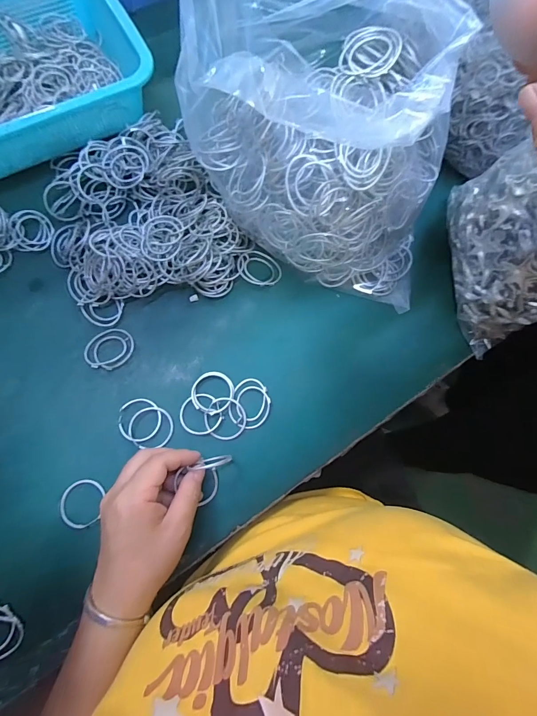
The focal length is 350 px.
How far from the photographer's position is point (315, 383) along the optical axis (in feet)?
1.241

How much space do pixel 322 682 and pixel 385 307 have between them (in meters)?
0.320

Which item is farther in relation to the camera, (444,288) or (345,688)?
(444,288)

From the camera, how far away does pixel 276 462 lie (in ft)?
1.168

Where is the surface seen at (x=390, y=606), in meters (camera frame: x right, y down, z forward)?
(0.063, 0.128, 0.182)

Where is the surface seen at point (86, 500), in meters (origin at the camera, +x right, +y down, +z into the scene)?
(-0.168, 0.132, 0.326)

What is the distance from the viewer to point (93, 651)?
0.833ft

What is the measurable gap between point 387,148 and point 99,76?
1.126 ft

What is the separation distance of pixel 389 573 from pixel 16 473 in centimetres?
33.2

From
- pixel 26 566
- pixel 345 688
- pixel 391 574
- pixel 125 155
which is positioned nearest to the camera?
pixel 345 688

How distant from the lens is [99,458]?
13.03 inches

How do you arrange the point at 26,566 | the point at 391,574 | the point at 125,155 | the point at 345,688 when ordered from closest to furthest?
the point at 345,688
the point at 391,574
the point at 26,566
the point at 125,155

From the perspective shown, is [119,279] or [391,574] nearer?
[391,574]

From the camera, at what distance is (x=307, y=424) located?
0.372 metres

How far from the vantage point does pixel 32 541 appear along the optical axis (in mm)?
312

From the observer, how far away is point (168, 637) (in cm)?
22.3

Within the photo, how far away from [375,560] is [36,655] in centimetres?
29.5

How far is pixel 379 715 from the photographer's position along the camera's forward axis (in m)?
0.140

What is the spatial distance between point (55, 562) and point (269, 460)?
20.6 centimetres

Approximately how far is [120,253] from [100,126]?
17.6cm

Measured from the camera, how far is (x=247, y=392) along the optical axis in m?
0.351

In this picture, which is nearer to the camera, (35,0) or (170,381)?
(170,381)

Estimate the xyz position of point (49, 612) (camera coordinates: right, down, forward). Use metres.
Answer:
(-0.185, 0.215, 0.298)
